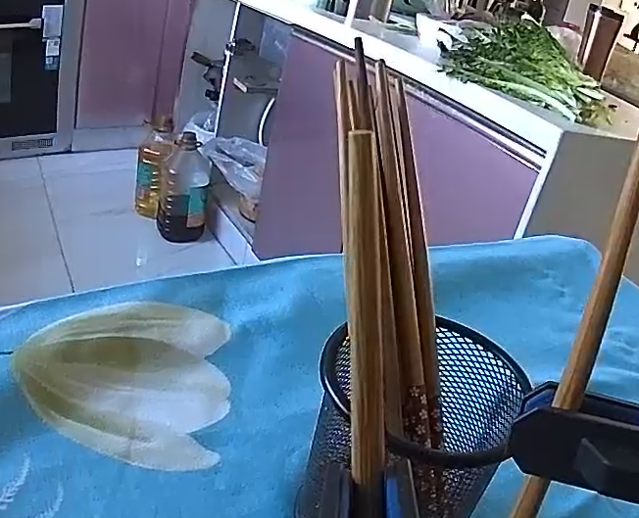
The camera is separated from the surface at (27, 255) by 167.2 centimetres.
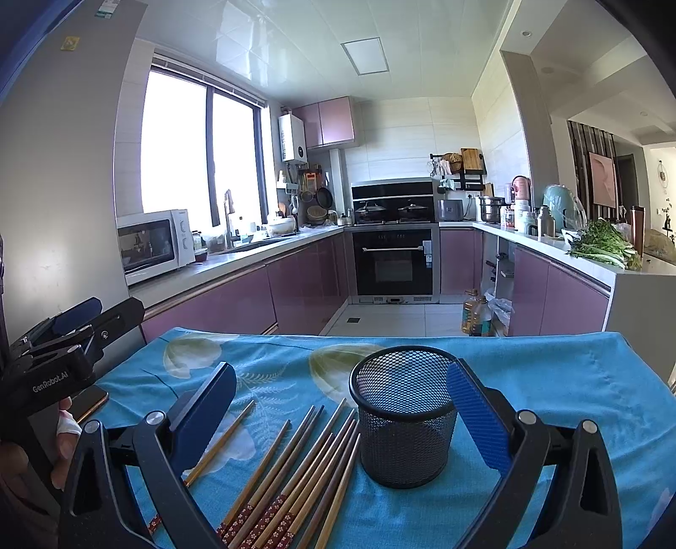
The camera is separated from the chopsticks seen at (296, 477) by 18.2 centimetres.
